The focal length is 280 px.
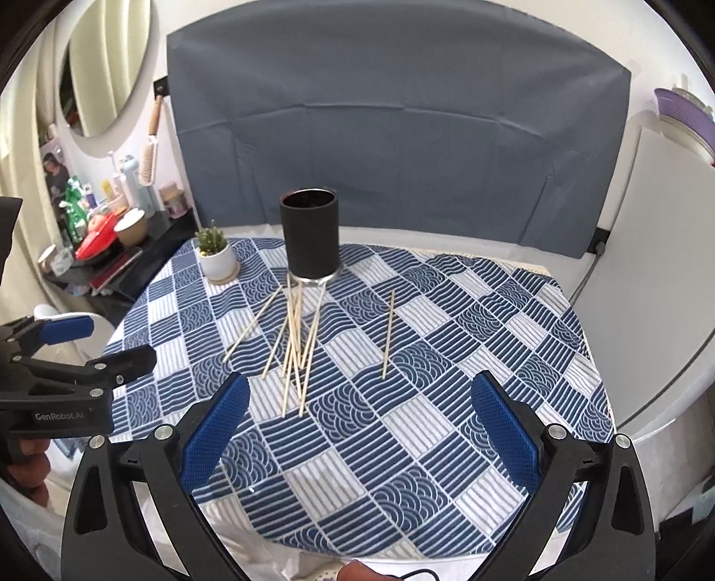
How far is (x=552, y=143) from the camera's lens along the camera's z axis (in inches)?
16.78

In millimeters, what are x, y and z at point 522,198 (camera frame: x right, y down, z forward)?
(393, -235, 539)

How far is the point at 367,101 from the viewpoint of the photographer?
45.5cm

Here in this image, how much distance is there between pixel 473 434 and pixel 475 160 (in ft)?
1.73

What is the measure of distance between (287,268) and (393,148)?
1.127 feet

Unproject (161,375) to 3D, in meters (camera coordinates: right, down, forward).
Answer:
(-0.327, 0.130, 0.363)

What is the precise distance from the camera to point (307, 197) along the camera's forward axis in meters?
0.50

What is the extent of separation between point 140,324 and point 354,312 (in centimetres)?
44.7

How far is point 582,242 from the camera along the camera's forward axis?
0.57 m

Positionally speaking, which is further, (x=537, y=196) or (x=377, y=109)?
(x=537, y=196)

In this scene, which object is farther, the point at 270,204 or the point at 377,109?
the point at 270,204

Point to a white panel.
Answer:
(661, 290)

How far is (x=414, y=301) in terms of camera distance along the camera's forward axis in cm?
49.5

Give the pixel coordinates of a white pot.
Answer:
(216, 257)

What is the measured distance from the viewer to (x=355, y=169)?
0.56 metres

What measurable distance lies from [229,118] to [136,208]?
42.3cm

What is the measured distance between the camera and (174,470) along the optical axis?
0.172ft

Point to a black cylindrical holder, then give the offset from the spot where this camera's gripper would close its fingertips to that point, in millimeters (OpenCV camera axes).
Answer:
(309, 235), offset (-81, -142, 330)

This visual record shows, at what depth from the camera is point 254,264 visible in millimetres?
572

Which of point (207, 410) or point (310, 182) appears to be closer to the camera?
point (207, 410)
